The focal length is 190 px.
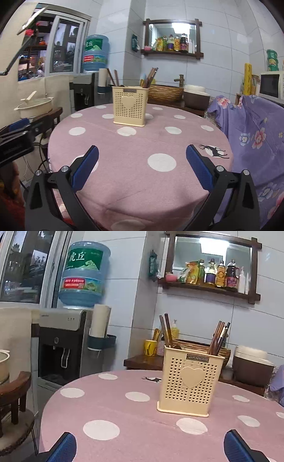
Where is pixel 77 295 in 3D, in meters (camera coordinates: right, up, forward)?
(-0.343, 0.282, 0.932)

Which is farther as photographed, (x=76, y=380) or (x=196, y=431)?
(x=76, y=380)

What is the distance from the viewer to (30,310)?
0.92 meters

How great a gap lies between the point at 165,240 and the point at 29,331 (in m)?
1.21

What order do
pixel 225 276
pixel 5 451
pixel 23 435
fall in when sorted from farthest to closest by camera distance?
pixel 225 276, pixel 23 435, pixel 5 451

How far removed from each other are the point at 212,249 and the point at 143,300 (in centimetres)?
73.4

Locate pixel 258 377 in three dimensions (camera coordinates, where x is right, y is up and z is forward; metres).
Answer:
(0.579, -0.130, 0.775)

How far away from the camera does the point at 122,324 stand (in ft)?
3.59

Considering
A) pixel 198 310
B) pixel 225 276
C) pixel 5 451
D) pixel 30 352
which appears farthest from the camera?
pixel 198 310

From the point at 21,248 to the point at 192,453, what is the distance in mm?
1280

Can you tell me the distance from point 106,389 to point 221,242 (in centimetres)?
140.9

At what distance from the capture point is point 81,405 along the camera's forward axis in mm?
401

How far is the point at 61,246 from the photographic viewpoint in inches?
40.28

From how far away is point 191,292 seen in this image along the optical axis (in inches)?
52.45

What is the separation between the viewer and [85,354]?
0.95 meters

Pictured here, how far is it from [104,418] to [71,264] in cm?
87.5

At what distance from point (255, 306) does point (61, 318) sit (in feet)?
4.21

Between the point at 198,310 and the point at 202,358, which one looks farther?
the point at 198,310

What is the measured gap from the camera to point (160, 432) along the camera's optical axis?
0.33m

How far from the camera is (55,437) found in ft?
0.85

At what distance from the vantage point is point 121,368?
111.4 cm

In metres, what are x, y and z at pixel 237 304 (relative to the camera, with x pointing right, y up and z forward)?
(0.693, 0.337, 1.220)

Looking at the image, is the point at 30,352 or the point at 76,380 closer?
the point at 76,380
